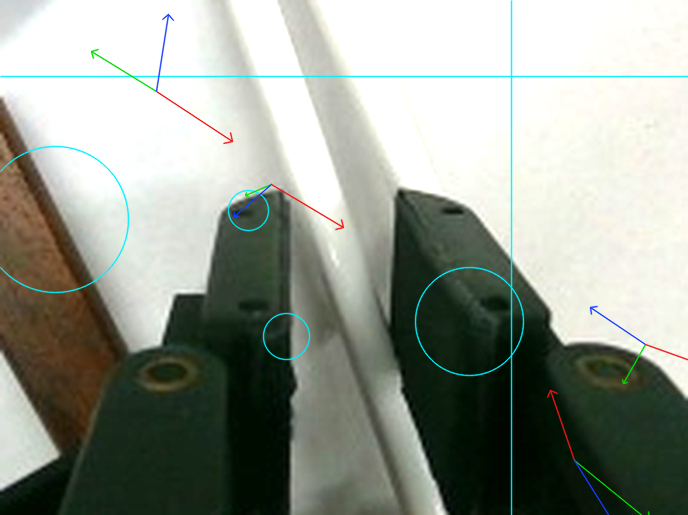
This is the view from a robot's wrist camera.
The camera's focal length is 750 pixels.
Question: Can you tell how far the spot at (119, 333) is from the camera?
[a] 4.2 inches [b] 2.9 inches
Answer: [a]

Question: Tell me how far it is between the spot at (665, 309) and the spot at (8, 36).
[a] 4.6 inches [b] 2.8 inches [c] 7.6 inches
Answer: [a]

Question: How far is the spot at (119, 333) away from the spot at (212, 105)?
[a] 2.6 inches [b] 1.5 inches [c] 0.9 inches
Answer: [b]

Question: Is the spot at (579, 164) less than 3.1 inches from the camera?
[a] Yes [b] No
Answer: [b]

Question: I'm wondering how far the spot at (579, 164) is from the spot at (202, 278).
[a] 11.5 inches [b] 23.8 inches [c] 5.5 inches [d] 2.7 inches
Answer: [d]

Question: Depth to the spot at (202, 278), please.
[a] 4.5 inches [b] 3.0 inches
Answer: [a]

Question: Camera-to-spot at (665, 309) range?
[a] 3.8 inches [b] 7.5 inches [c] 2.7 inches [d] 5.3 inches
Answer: [d]

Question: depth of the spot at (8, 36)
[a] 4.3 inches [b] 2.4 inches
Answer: [a]

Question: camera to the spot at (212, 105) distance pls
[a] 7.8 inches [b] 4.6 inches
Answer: [b]

